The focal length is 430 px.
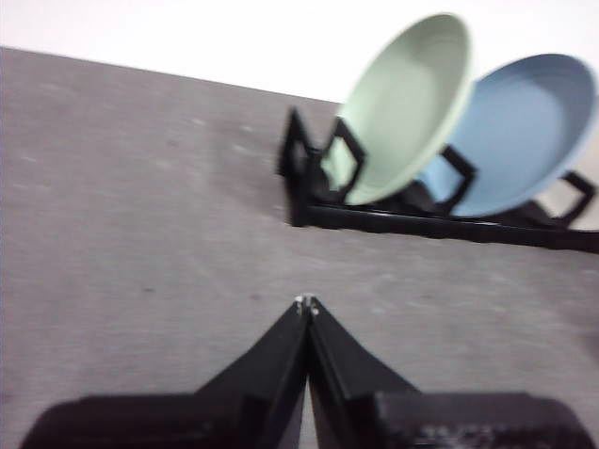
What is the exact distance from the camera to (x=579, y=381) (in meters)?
0.31

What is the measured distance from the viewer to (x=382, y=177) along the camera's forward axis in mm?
408

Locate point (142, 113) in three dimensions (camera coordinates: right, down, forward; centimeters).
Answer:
(-19.7, -14.0, 54.4)

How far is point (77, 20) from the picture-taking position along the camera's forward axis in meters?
0.64

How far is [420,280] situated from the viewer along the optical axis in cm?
37.5

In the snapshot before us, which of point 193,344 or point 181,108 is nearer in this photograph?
point 193,344

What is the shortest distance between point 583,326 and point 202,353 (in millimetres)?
325

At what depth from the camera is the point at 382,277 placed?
0.37 m

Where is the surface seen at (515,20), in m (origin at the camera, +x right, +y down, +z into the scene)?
(0.380, -0.359, 0.749)

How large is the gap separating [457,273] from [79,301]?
1.019 ft

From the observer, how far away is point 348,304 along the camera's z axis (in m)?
0.33

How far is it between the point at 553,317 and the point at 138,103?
0.53 meters

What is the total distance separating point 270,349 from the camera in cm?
9.6

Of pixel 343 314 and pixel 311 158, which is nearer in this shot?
pixel 343 314

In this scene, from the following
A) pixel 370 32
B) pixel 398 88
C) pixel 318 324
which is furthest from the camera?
pixel 370 32

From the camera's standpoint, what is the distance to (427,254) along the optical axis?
1.355ft

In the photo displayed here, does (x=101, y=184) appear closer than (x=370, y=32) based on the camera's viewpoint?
Yes

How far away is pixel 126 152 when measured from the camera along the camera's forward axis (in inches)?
17.72

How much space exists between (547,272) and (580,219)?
0.11 meters

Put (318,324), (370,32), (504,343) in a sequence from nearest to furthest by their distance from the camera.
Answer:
(318,324), (504,343), (370,32)

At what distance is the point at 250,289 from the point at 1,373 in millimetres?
154

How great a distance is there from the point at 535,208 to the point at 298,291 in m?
0.36

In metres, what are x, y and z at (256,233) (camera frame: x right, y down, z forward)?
(-0.038, 0.008, 0.379)
